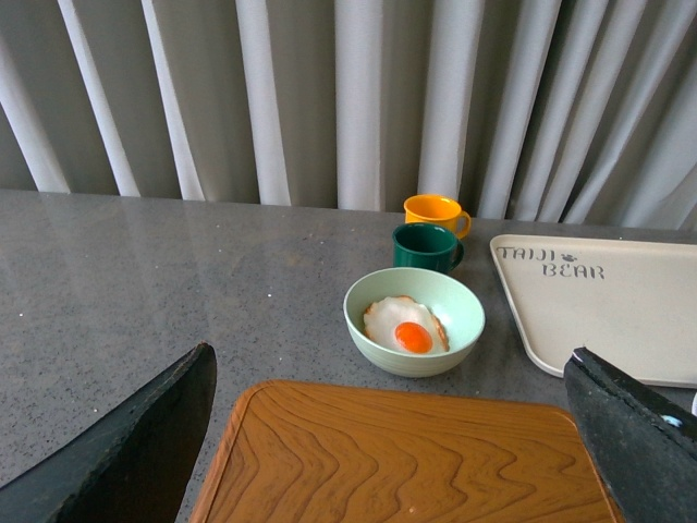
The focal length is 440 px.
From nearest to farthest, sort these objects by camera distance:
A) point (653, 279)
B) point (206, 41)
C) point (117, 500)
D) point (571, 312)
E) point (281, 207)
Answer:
point (117, 500), point (571, 312), point (653, 279), point (206, 41), point (281, 207)

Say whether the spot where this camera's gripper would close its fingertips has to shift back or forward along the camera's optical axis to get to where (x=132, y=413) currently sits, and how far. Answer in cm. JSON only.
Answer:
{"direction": "back", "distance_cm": 2.8}

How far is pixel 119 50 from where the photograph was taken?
0.611 metres

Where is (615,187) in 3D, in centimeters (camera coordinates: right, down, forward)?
(41.0, -12.2, 65.9)

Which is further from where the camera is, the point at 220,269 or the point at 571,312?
the point at 220,269

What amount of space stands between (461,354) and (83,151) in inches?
27.99

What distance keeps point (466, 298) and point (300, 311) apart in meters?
0.180

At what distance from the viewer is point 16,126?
669mm

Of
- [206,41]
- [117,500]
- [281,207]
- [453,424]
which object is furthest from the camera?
[281,207]

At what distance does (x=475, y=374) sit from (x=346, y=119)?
1.302ft

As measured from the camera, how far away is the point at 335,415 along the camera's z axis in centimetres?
34.9

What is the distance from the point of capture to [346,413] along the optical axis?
1.153 feet

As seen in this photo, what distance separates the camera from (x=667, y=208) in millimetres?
661

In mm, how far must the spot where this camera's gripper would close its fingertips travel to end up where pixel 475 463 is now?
260

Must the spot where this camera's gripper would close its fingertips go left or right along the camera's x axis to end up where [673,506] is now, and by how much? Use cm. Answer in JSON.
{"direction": "right", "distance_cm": 4.5}

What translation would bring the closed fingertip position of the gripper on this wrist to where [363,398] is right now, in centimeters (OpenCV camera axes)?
(0.4, 8.8, 26.2)

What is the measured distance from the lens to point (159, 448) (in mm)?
76

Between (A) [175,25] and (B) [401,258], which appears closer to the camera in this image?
(B) [401,258]

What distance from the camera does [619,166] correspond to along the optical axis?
0.629 metres

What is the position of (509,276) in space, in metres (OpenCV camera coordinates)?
(0.202, 0.010, 0.545)

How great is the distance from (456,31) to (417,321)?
36.9 centimetres

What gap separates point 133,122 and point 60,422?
480 millimetres

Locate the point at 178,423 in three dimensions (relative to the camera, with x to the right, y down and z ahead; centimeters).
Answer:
(-3.2, 2.9, 8.1)

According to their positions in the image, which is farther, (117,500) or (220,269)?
(220,269)

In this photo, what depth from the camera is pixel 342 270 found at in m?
0.553

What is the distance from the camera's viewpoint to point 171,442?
7.9cm

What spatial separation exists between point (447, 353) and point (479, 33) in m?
0.412
